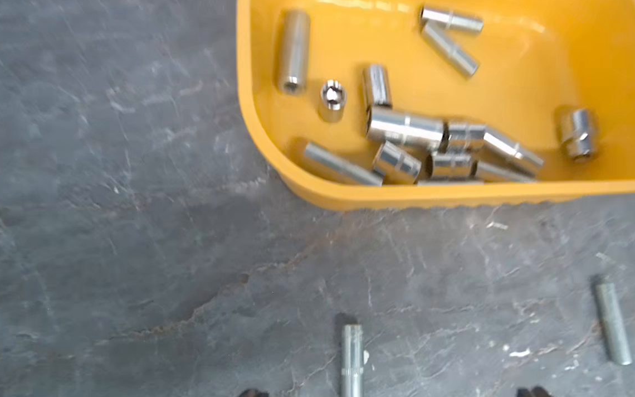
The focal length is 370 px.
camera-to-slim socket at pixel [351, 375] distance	0.19 metres
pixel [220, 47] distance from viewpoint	0.25 metres
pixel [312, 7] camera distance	0.25 metres
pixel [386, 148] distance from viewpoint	0.21 metres
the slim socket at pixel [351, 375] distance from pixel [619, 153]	0.21 metres
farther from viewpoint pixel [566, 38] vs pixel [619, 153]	Pixel [566, 38]
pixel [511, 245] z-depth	0.23 metres
